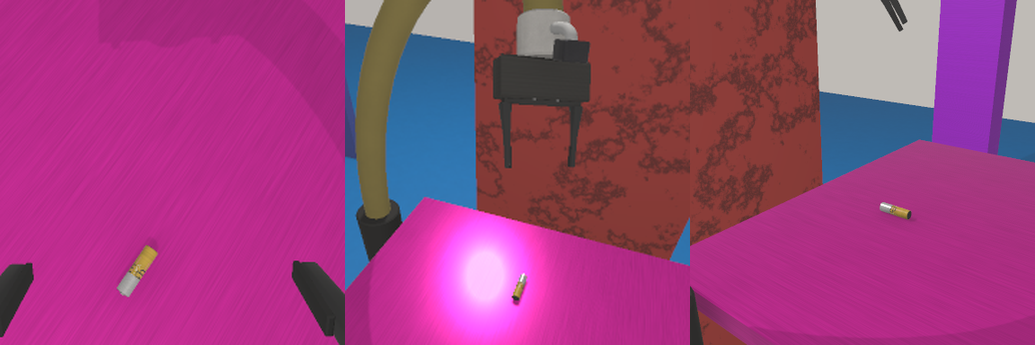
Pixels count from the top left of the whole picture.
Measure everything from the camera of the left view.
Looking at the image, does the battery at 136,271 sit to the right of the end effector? no
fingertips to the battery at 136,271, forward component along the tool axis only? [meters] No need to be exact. 0.22 meters from the fingertips.
